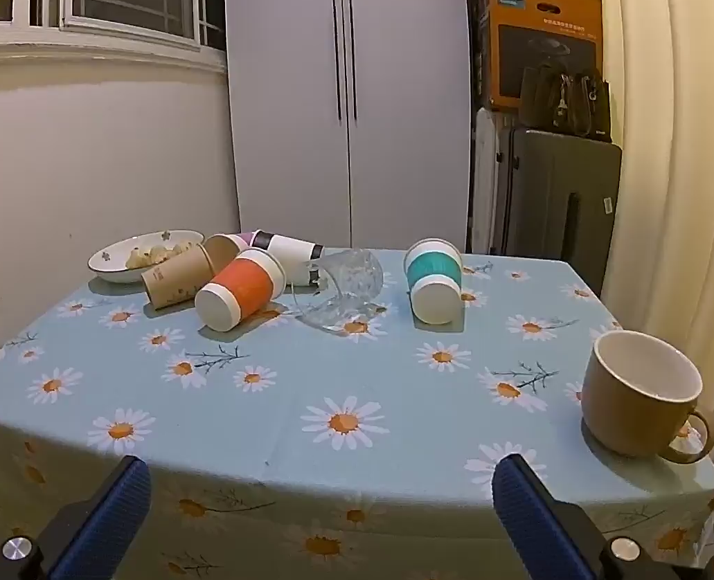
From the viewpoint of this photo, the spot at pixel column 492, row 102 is fifty-three inches away.
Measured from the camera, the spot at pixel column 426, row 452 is eleven inches away.
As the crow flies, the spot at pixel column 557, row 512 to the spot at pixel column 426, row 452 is nine inches.
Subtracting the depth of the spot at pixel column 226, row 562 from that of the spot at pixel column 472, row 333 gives six inches.
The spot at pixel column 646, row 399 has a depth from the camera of nine inches.
